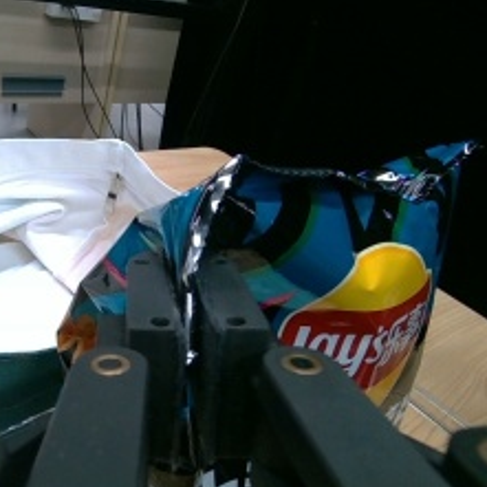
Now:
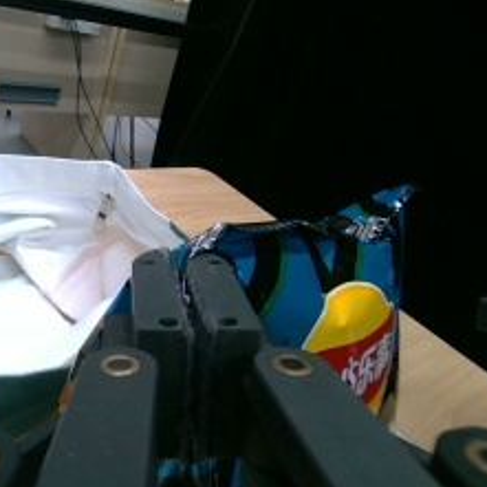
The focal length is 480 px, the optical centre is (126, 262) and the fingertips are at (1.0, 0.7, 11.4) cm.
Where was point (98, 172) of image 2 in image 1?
[106, 152]
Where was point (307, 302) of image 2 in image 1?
[334, 259]
